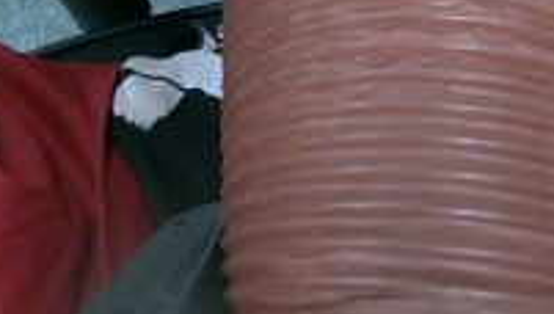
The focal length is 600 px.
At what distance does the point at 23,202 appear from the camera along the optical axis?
26.8 centimetres

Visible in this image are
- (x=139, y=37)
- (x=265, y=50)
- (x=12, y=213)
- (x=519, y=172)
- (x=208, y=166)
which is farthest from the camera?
(x=139, y=37)

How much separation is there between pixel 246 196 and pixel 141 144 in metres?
0.273

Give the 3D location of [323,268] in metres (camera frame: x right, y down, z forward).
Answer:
(0.005, 0.011, 0.057)

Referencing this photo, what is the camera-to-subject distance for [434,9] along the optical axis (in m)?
0.064

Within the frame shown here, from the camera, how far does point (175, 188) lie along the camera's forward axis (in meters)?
0.322

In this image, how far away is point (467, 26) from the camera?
0.062 meters

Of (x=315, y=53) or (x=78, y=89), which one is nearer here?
(x=315, y=53)

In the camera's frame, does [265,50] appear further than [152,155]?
No

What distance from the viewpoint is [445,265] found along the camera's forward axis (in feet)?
0.172

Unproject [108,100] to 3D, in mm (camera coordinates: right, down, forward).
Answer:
(-88, -30, 350)

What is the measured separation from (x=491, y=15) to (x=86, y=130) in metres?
0.297

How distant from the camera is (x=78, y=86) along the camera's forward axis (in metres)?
0.363

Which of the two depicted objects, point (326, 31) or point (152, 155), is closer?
point (326, 31)

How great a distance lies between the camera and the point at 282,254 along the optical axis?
0.062 meters

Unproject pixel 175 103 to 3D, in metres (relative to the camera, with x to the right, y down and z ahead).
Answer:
(-0.054, -0.029, 0.349)

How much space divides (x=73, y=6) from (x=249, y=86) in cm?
47.3

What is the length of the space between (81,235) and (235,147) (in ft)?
0.749

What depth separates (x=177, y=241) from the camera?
8.1 centimetres

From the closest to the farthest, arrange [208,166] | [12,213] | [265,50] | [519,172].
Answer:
1. [519,172]
2. [265,50]
3. [12,213]
4. [208,166]

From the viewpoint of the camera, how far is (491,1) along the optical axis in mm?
63
